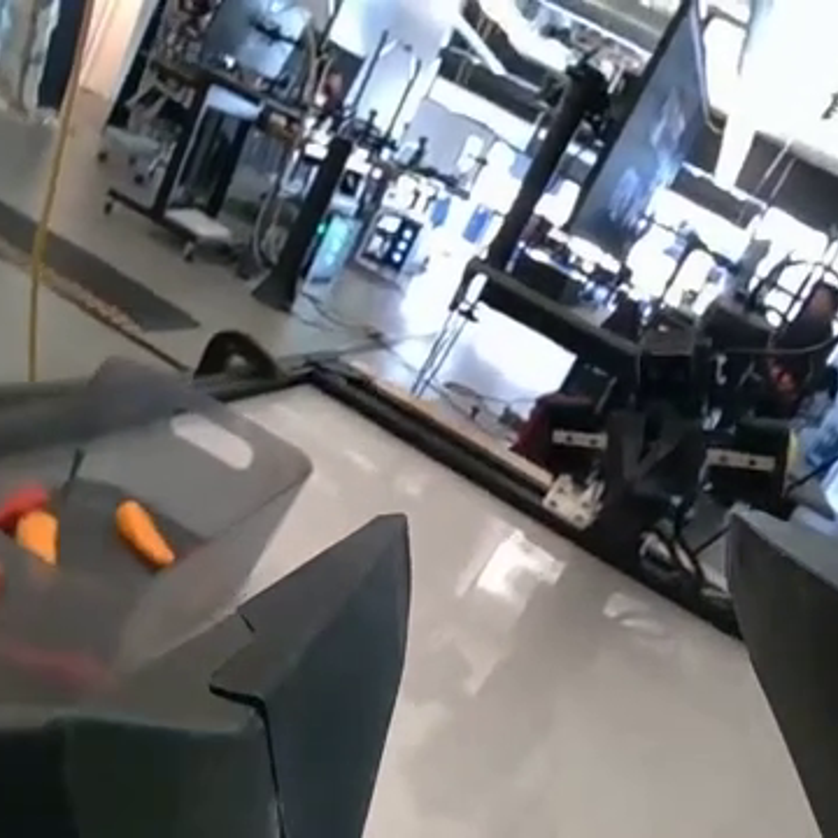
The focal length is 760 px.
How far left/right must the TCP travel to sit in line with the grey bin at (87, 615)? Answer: left by 6.3 inches
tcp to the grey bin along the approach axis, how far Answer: approximately 5.4 inches
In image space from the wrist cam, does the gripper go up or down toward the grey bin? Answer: down
